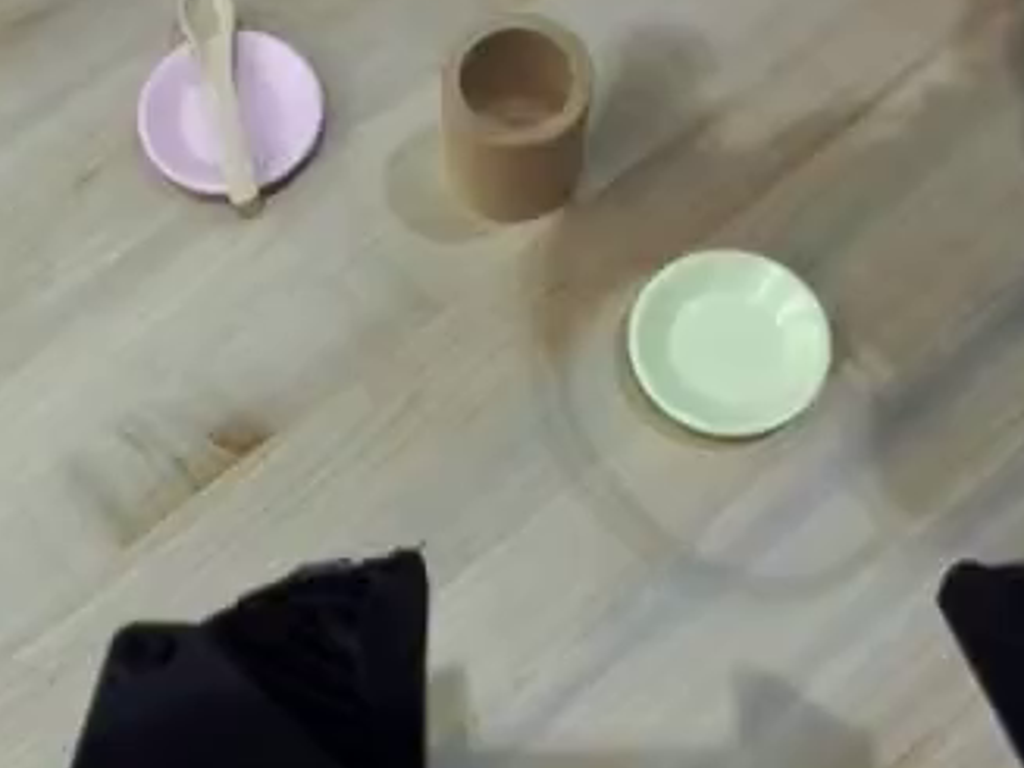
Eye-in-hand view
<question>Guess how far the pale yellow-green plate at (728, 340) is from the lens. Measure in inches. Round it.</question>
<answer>18 in</answer>
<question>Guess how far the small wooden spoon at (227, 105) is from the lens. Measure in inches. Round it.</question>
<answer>19 in</answer>
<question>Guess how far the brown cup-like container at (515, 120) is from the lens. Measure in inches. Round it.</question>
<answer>18 in</answer>
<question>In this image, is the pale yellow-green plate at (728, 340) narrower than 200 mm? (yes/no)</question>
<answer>yes</answer>
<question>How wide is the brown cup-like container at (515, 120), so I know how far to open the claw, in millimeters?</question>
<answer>57 mm</answer>
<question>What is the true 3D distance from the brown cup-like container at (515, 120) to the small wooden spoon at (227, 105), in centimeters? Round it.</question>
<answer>12 cm</answer>
